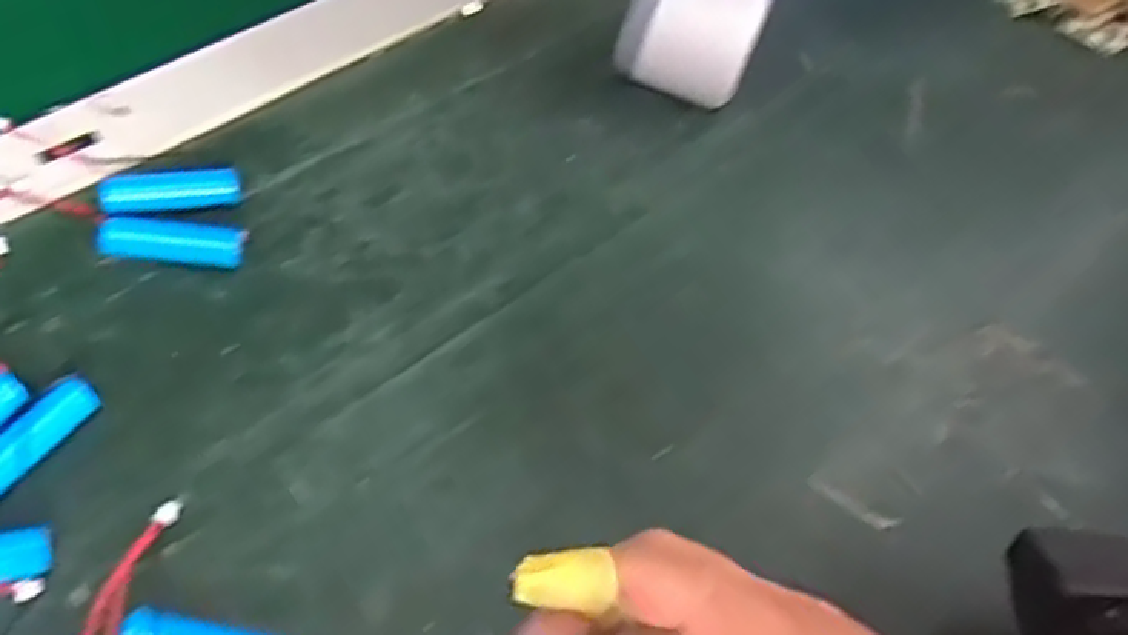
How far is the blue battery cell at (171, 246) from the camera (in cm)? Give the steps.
Opposite edges: (96, 233), (243, 250)
Physical size ≈ 5.7 cm
Size in the image = √((243 − 96)² + (250 − 233)²) = 148 px
Focal length ≈ 1040 px
Depth = focal length × physical size ÷ size in the image = 1040 × 5.7 ÷ 148 = 40.1 cm
